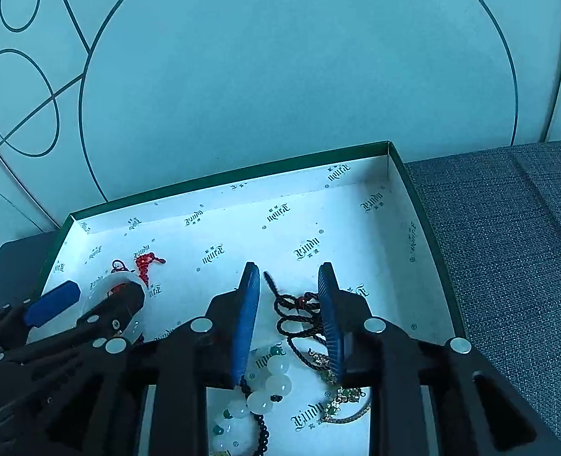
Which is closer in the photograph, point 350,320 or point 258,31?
point 350,320

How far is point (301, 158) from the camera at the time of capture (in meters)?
0.20

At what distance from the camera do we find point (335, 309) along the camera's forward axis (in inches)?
3.59

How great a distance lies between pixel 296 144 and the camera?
9.86 inches

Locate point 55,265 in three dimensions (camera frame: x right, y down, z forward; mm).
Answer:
(-231, 44, 223)

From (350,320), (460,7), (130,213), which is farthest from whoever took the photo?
(130,213)

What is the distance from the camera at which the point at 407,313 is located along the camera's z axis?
14.8cm

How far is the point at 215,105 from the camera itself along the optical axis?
0.22 m

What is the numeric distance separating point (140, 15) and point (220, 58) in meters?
0.08

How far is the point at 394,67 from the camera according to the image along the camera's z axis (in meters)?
0.19

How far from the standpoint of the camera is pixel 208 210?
0.24m

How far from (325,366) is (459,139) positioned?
245 millimetres

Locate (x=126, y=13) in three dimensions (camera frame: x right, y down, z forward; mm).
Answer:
(-122, -160, 147)

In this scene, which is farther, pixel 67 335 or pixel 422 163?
pixel 422 163

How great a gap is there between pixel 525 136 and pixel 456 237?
0.663 feet

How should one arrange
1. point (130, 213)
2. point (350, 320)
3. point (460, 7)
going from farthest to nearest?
point (130, 213), point (460, 7), point (350, 320)

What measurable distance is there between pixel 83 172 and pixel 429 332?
0.37 metres

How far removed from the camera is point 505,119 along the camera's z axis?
211 mm

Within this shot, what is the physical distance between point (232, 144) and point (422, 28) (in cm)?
19.4

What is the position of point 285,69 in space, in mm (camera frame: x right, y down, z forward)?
(3, -121, 195)

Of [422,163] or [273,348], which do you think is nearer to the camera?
[273,348]

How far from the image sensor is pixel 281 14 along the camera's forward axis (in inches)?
6.24

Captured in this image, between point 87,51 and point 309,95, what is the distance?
0.20 meters
